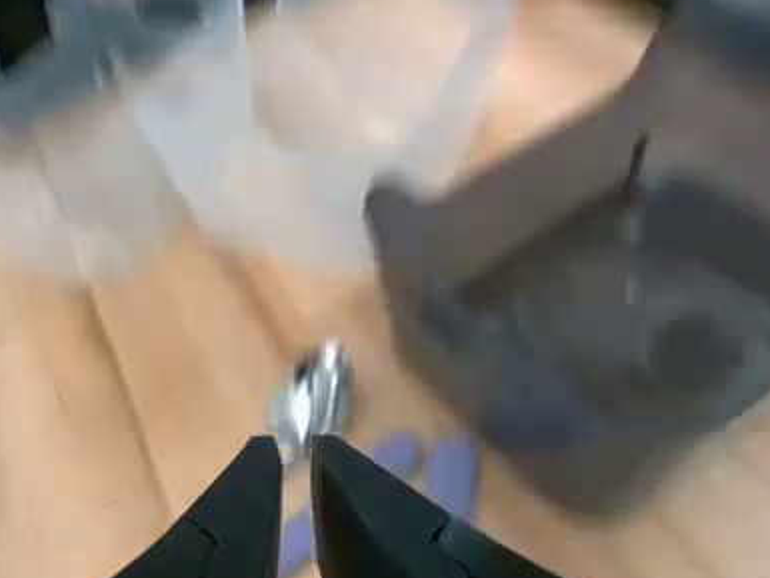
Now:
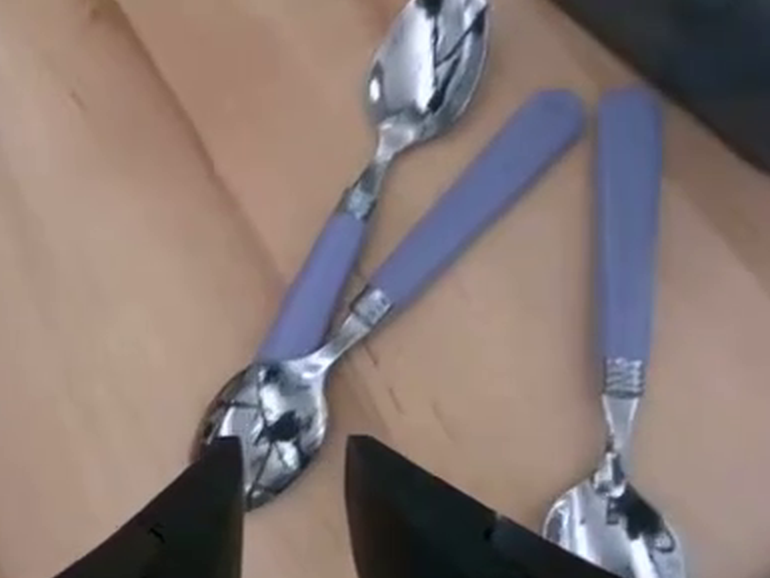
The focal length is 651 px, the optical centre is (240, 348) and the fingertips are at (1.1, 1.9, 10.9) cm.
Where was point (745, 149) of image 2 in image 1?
[542, 487]
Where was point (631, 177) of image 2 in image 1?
[453, 488]
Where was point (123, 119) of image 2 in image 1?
[89, 413]
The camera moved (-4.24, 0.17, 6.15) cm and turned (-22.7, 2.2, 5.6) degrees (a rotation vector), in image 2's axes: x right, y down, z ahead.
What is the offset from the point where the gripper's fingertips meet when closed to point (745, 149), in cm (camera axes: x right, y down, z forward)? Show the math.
Same point in image 1: (542, 487)
Lens distortion: small
Without the rotation = (542, 487) rotated by (22.7, -2.2, -5.6) degrees = (512, 197)
Parallax in x = 512 - 745 = -233 px
Pixels from centre = 512 - 240 = 272 px
Depth = (focal length * move right - pixels from centre * move ahead) / parallax = (651 * (-4.24) - 272 * 6.15) / (-233) = (-2760.24 - 1672.8) / (-233) = -4433.04 / (-233) = 19.0 cm
Right of the camera: about 14.9 cm
Down from the camera: about -5.9 cm
From the fingertips = (right, down, depth) - fingertips = (14.9, -5.9, 19.0) - (1.1, 1.9, 10.9) = (13.8, -7.8, 8.1) cm
Would closing now pinch that exact spot? no
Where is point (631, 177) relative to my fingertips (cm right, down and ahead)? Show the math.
Same point in image 1: (453, 488)
Lens distortion: small
Without the rotation = (453, 488) rotated by (22.7, -2.2, -5.6) degrees = (425, 207)
Parallax in x = 425 - 631 = -206 px
Pixels from centre = 425 - 240 = 185 px
Depth = (focal length * move right - pixels from centre * move ahead) / parallax = (651 * (-4.24) - 185 * 6.15) / (-206) = (-2760.24 - 1137.75) / (-206) = -3897.99 / (-206) = 18.9 cm
Right of the camera: about 11.5 cm
Down from the camera: about -5.0 cm
From the fingertips = (right, down, depth) - fingertips = (11.5, -5.0, 18.9) - (1.1, 1.9, 10.9) = (10.4, -6.9, 8.0) cm
Would closing now pinch that exact spot? no
